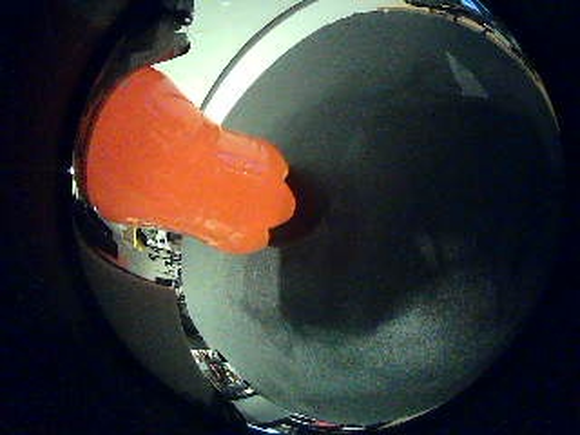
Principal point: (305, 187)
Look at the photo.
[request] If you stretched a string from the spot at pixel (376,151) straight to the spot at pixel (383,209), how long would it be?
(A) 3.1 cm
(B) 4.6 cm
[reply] (A) 3.1 cm
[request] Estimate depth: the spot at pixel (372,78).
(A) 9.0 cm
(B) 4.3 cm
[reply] (A) 9.0 cm
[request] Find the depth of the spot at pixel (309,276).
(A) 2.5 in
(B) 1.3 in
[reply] (A) 2.5 in
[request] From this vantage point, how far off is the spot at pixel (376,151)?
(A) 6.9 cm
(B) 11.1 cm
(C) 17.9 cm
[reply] (A) 6.9 cm
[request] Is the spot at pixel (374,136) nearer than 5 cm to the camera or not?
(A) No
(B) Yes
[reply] (A) No
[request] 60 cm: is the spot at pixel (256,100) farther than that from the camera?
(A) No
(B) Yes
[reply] (A) No
